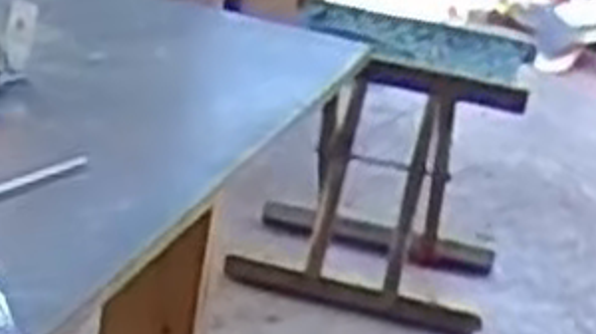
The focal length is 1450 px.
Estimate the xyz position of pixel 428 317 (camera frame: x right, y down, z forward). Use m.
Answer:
(0.146, 0.170, 1.688)

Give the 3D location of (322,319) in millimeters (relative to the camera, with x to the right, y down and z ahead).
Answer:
(27, 168, 1634)

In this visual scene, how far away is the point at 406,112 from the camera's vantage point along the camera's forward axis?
2.260m

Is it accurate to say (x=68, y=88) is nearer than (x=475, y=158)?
Yes

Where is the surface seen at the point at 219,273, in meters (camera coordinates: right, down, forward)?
(-0.088, 0.119, 1.637)

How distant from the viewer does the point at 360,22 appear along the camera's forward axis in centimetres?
169.9

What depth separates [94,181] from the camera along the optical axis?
0.822 meters

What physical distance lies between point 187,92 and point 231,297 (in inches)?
24.86

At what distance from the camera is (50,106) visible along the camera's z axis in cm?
93.6

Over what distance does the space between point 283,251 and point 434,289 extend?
0.202 meters

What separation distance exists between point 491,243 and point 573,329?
18.2cm

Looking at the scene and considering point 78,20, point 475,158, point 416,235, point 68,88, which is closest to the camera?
point 68,88

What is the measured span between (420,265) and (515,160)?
0.451 meters

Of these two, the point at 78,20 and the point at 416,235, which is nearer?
the point at 78,20

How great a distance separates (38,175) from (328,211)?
93.0 cm

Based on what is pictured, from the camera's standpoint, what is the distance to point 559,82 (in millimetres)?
2527

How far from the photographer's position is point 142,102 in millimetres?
968

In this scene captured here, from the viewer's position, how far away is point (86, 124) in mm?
925

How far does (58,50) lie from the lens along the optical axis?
103.7 centimetres

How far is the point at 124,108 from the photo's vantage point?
37.66 inches

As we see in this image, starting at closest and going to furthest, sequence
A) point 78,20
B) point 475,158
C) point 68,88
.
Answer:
point 68,88 → point 78,20 → point 475,158

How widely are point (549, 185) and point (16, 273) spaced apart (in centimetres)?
152.0
